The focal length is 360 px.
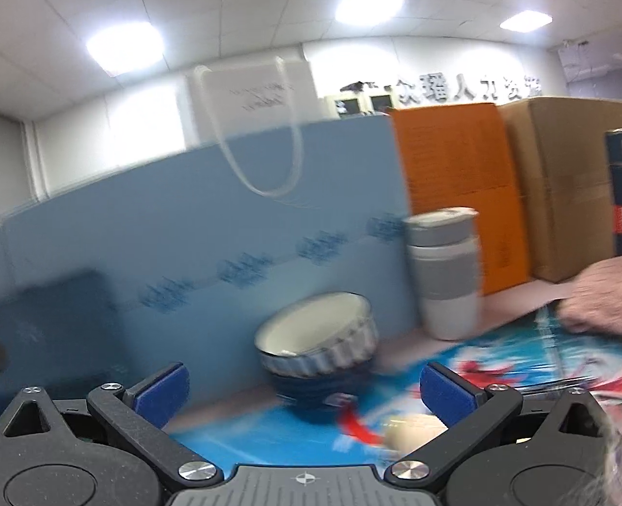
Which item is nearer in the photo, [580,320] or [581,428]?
[581,428]

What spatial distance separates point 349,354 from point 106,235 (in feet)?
0.86

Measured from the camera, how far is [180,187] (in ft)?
1.13

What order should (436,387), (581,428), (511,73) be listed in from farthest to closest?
(511,73) → (436,387) → (581,428)

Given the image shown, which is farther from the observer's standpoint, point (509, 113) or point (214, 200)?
point (509, 113)

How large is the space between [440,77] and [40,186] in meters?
4.95

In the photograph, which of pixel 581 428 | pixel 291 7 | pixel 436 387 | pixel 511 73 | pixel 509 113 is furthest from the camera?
pixel 511 73

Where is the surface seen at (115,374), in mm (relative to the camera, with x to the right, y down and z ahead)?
(-183, 110, 289)

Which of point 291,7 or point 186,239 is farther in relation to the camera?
point 291,7

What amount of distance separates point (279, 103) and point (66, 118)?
4245 millimetres

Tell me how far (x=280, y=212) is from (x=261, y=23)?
343.5cm

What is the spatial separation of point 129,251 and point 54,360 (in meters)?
0.14

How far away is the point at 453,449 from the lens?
0.06m

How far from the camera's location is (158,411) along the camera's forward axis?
3.88 inches

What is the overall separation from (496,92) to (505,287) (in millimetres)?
4938

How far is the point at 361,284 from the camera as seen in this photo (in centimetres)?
41.5

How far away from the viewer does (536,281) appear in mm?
488

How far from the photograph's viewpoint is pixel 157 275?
343 millimetres

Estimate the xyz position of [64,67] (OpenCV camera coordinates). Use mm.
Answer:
(-2204, -1737, 2401)

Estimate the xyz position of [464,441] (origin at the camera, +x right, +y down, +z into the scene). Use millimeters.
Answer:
(32, 38, 63)

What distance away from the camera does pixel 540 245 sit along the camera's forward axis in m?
0.47

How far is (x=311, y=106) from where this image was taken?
16.00 inches

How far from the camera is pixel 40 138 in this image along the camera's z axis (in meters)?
3.22
